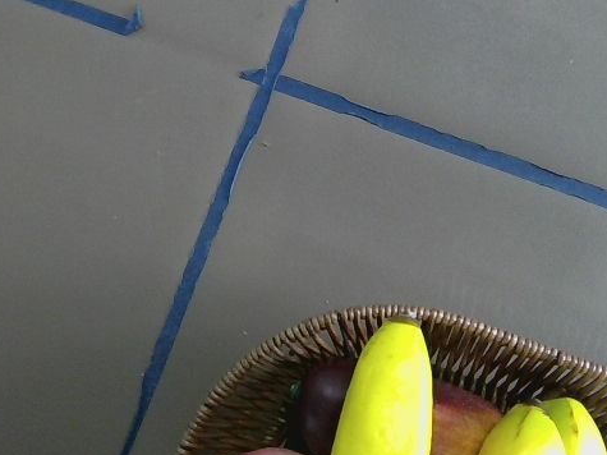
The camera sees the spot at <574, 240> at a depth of 33cm.
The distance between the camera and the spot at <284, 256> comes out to 35cm.
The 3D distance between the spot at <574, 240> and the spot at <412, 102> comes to 12cm.
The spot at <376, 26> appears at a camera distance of 34cm.
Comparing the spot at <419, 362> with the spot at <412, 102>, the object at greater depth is the spot at <412, 102>.
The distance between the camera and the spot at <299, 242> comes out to 35cm.
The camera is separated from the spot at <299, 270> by 34cm.
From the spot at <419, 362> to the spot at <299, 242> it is 12cm.
